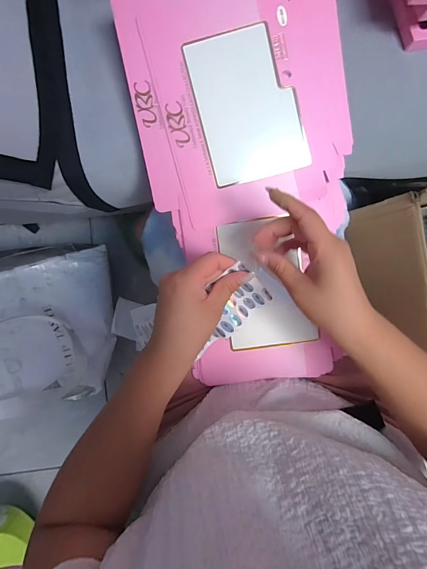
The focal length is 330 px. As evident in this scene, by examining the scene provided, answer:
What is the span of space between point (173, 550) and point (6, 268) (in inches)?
23.56

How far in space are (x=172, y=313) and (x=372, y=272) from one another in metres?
0.39

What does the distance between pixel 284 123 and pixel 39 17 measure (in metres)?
0.32

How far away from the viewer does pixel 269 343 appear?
1.361ft

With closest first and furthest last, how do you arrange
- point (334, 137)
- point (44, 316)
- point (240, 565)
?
point (240, 565) < point (334, 137) < point (44, 316)

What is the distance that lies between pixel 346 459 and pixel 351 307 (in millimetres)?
115

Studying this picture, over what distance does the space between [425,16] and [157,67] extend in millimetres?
305

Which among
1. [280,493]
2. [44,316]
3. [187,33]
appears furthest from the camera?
[44,316]

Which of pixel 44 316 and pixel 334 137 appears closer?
pixel 334 137

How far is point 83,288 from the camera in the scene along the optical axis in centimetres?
68.4

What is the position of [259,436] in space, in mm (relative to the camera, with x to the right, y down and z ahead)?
(41, 133, 309)

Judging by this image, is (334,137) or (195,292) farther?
(334,137)

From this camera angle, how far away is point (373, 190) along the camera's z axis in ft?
2.39

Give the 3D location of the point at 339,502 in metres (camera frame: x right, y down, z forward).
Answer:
(0.087, 0.149, 0.246)

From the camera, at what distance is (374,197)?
2.414 ft

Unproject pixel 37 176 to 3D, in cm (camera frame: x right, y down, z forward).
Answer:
(-19.8, -12.2, 35.2)

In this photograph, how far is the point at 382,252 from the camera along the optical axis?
524 mm

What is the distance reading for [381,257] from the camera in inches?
20.73

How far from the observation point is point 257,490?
26.7 cm

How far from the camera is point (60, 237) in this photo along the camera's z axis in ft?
2.71

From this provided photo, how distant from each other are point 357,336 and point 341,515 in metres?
0.12

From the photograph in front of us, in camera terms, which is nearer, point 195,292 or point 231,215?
point 195,292

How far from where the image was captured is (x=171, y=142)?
34.7cm
